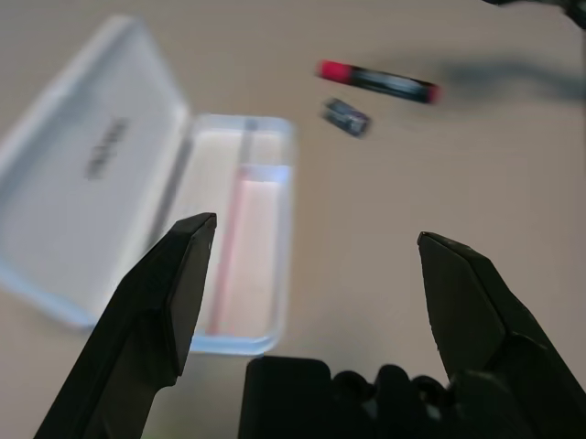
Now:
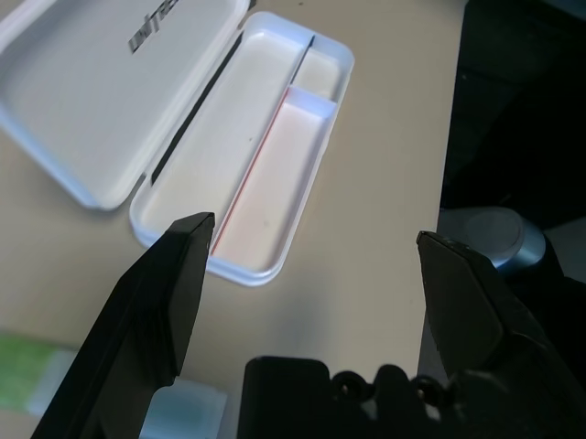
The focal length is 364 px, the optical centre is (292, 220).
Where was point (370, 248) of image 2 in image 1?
hidden
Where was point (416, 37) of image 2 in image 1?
[551, 144]
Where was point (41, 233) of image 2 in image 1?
hidden
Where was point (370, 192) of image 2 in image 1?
hidden
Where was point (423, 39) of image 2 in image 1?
[560, 145]
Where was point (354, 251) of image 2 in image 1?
hidden
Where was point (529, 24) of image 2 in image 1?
out of view
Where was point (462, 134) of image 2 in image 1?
out of view
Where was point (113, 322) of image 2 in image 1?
on the gripper
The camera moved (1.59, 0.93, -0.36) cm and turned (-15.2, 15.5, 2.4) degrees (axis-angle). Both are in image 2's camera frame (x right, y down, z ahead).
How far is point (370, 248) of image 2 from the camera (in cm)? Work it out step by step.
Match in image 1: hidden, so can't triangulate
Depth by eye ≈ 21.9 cm
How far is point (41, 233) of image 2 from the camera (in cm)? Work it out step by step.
Match in image 1: hidden, so can't triangulate
Depth by eye ≈ 18.7 cm
